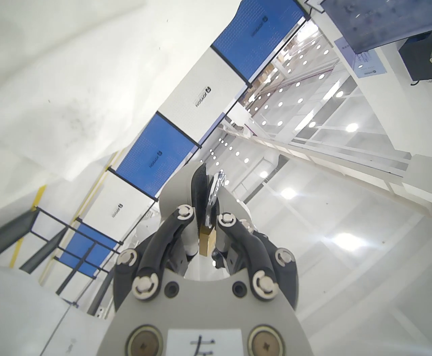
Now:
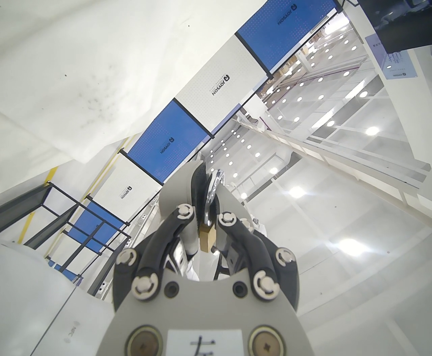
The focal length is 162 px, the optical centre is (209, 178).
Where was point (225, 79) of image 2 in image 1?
[207, 90]
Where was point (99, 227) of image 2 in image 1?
[90, 248]
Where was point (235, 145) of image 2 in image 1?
[224, 153]
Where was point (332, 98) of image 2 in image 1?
[311, 101]
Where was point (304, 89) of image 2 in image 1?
[283, 94]
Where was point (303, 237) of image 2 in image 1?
[300, 236]
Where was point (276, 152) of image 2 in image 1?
[264, 156]
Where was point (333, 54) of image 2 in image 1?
[307, 60]
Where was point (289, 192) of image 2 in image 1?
[281, 194]
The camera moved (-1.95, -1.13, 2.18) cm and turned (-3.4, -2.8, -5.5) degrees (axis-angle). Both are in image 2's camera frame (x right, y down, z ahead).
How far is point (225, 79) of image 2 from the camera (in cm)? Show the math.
In image 1: (207, 90)
Lens distortion: small
Without the rotation = (207, 90) rotated by (3.4, 2.8, 5.5) degrees = (224, 78)
Parallax in x = 224 - 225 = -1 px, too small to triangulate
Depth ~ 266.7 cm
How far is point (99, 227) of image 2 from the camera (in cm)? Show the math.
In image 1: (90, 248)
Lens distortion: too large to triangulate
Depth ~ 206.0 cm
